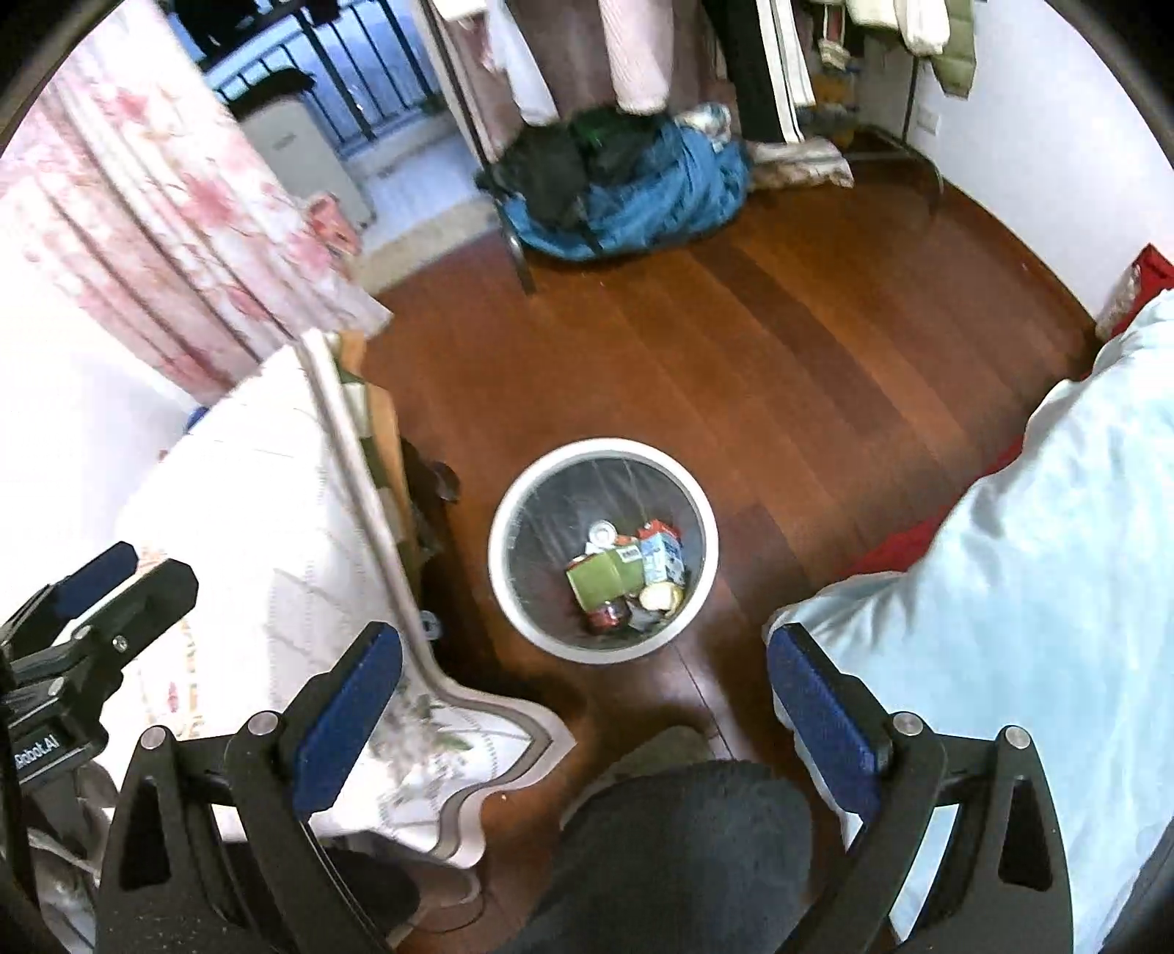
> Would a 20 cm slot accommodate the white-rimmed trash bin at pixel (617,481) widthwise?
no
